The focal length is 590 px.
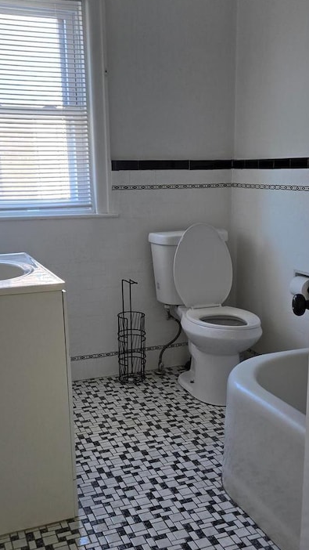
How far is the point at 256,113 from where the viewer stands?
3435 mm

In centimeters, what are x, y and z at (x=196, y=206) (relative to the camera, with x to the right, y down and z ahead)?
(26, -42, 368)

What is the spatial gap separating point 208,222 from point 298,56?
1.11 meters

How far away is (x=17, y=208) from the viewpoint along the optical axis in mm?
3341

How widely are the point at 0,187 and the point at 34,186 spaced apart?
0.19 metres

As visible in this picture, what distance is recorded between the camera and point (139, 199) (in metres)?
3.54

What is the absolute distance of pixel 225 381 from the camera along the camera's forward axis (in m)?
3.15

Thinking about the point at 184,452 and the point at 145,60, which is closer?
the point at 184,452

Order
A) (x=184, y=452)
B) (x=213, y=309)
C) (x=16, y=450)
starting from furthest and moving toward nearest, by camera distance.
1. (x=213, y=309)
2. (x=184, y=452)
3. (x=16, y=450)

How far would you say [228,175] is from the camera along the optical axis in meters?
3.73

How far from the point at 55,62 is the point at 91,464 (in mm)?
2133

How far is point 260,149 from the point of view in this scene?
341 cm

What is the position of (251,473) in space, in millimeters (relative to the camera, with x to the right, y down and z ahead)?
(352, 719, 2082)

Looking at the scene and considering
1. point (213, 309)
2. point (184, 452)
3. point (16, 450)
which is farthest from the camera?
point (213, 309)

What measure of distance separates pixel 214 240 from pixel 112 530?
1.83 meters

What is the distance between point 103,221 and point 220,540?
200cm

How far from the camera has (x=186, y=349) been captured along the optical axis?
3799 mm

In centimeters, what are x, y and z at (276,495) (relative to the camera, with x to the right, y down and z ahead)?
(41, 75, 194)

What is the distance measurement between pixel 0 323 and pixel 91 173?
167 centimetres

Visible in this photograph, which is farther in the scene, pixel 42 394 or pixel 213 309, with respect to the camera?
pixel 213 309

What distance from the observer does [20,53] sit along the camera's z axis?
10.6 ft

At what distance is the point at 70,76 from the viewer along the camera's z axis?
3352 mm

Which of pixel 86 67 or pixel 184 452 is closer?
pixel 184 452
